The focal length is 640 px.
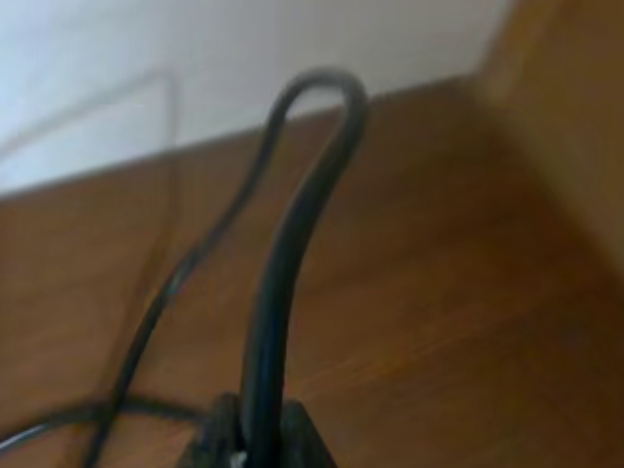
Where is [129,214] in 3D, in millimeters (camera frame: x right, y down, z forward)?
(-94, -10, 324)

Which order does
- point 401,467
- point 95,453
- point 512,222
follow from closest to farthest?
point 95,453 → point 401,467 → point 512,222

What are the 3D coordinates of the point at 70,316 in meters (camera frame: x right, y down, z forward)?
(-0.112, 0.038, 0.289)

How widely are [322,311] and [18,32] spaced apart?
0.185m

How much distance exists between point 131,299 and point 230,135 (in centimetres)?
10.9

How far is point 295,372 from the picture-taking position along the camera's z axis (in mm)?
300

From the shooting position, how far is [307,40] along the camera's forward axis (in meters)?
0.322

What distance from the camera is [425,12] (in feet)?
1.145

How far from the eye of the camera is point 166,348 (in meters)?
0.292

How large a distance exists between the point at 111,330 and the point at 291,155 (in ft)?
0.474

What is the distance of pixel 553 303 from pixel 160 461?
218 millimetres

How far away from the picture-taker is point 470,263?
1.166 ft

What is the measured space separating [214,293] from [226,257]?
2.1 cm

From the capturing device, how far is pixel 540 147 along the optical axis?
38.3cm

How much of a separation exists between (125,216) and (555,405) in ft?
0.757

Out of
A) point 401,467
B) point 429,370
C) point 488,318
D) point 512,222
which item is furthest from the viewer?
point 512,222

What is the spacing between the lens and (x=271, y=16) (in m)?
0.296

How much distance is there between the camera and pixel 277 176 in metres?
0.360

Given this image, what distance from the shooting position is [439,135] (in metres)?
0.404

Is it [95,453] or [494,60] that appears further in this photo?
[494,60]

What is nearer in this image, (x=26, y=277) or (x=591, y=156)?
(x=26, y=277)

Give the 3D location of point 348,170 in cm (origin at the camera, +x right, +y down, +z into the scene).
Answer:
(2.0, -3.7, 37.5)

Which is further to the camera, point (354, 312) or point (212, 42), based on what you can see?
point (354, 312)
